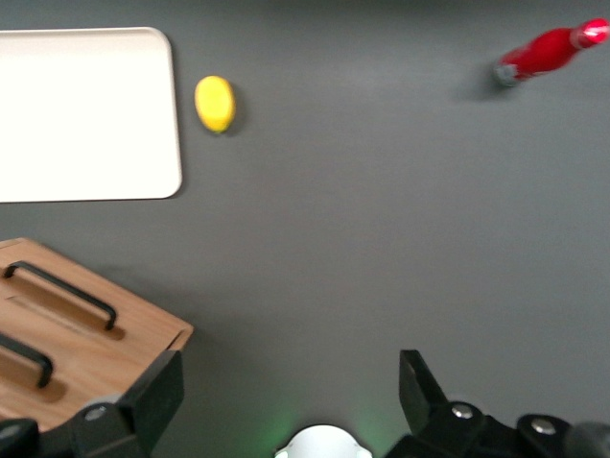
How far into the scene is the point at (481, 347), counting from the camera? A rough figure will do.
690 mm.
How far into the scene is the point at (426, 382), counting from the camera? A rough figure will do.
112 mm.
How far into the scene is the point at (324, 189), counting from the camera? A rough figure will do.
635 mm.
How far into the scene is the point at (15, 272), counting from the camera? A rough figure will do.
554 mm.
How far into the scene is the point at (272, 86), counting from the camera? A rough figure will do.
604 mm.
